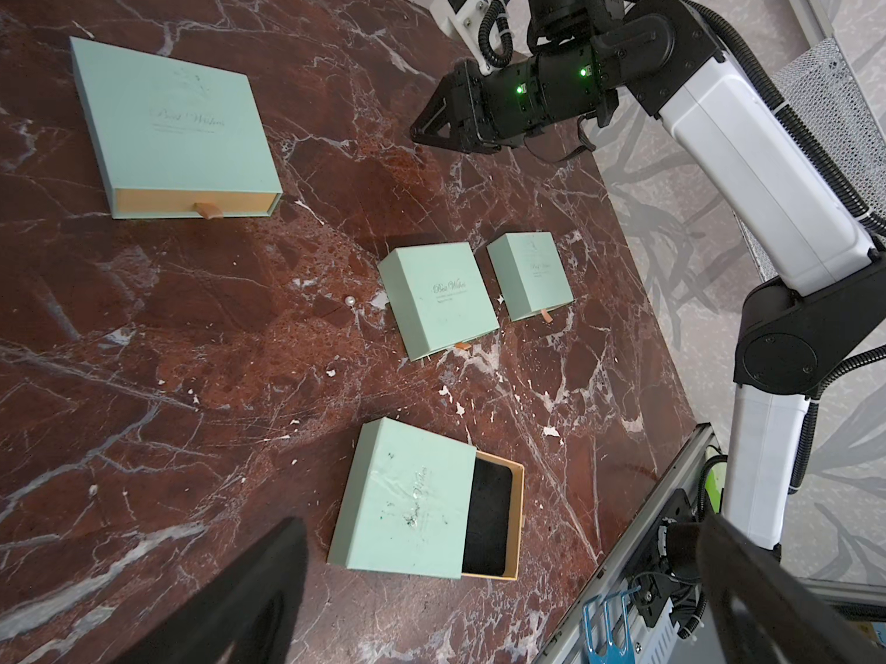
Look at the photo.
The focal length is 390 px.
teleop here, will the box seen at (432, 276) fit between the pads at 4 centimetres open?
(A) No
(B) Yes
A

